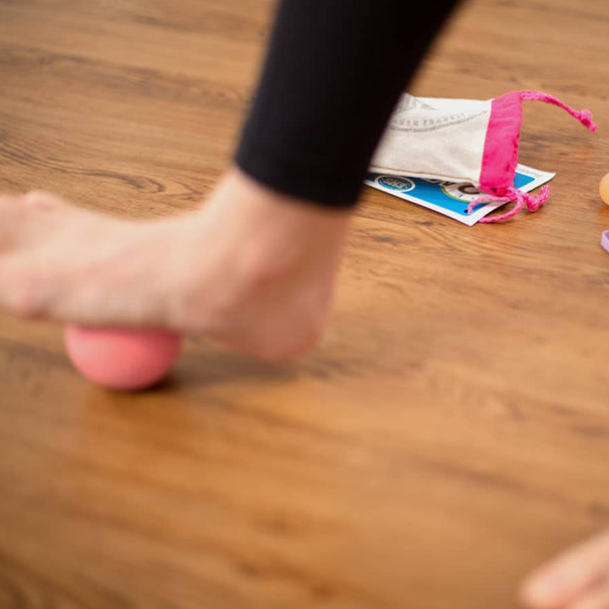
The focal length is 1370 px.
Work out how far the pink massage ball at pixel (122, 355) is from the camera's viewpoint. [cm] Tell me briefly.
The depth is 85.8 centimetres.
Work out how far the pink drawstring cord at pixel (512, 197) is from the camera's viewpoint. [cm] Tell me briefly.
The depth is 108.7 centimetres.
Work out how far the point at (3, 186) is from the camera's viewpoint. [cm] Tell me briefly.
The depth is 110.2 centimetres.
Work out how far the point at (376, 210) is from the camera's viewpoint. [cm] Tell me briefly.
The depth is 108.8 centimetres.
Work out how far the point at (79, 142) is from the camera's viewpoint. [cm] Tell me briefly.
The depth is 118.3 centimetres.
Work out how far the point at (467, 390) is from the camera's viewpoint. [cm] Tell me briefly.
The depth is 89.5 centimetres.
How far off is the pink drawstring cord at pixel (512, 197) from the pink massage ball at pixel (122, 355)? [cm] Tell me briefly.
Approximately 37.0 centimetres.
